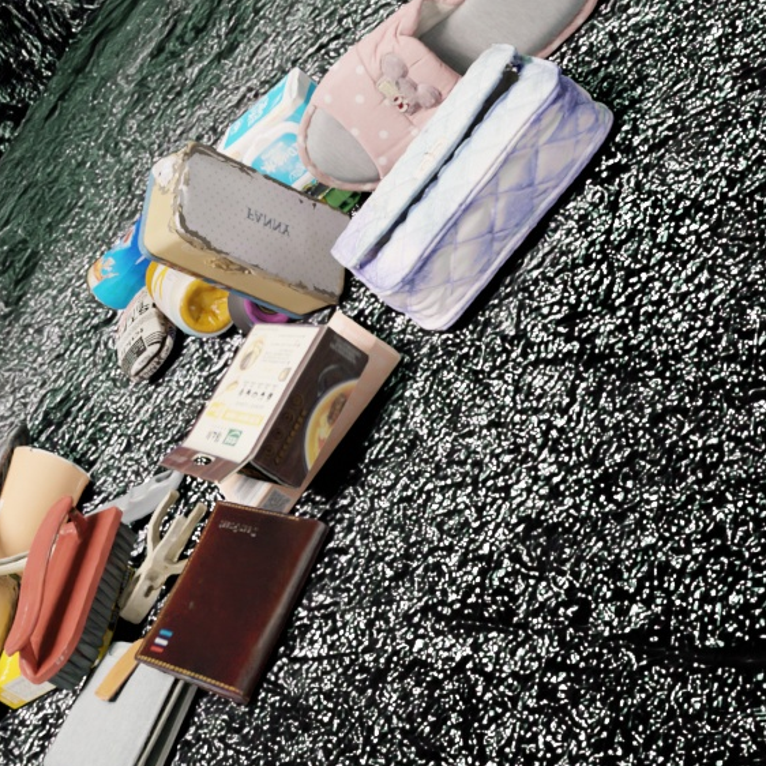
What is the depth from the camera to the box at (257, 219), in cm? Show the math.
Edge pixels: (146, 192), (345, 272)
Actual size across the view ≈ 16.9 cm
Apparent size = sqrt((345 - 146)^2 + (272 - 192)^2) = 214 px
Focal length ≈ 1250 px
Distance = focal length * actual size / apparent size = 1250 * 16.9 / 214 = 98.7 cm
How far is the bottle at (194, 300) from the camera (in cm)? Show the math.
Edge pixels: (146, 288), (232, 323)
Actual size across the view ≈ 9.1 cm
Apparent size = sqrt((232 - 146)^2 + (323 - 288)^2) = 93 px
Distance = focal length * actual size / apparent size = 1250 * 9.1 / 93 = 122.3 cm
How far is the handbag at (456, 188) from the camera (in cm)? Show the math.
Edge pixels: (561, 70), (374, 295)
Actual size across the view ≈ 19.7 cm
Apparent size = sqrt((561 - 374)^2 + (295 - 70)^2) = 293 px
Distance = focal length * actual size / apparent size = 1250 * 19.7 / 293 = 84.0 cm
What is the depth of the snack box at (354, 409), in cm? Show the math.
Edge pixels: (371, 332), (250, 507)
Actual size across the view ≈ 15.0 cm
Apparent size = sqrt((371 - 250)^2 + (507 - 332)^2) = 213 px
Distance = focal length * actual size / apparent size = 1250 * 15.0 / 213 = 88.0 cm
